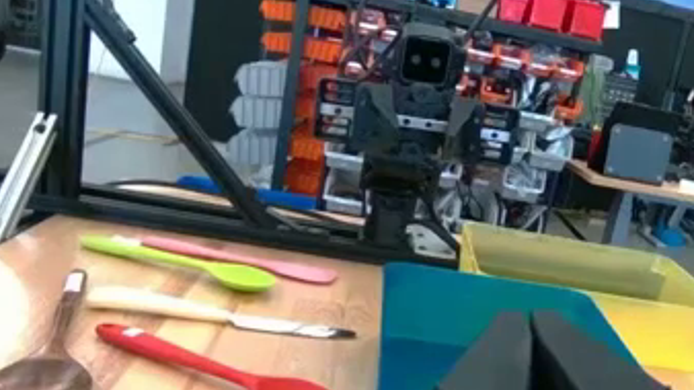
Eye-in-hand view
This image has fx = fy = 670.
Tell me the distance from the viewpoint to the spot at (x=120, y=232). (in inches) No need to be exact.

Looks like 29 in.

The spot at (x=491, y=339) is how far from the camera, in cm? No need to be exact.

9 cm.

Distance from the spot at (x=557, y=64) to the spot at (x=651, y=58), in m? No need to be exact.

Around 2.98 m.

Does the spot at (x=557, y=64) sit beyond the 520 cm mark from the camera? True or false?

False.

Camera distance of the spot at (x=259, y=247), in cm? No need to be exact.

Roughly 75 cm.

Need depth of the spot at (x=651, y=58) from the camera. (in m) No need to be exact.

4.69 m from the camera.

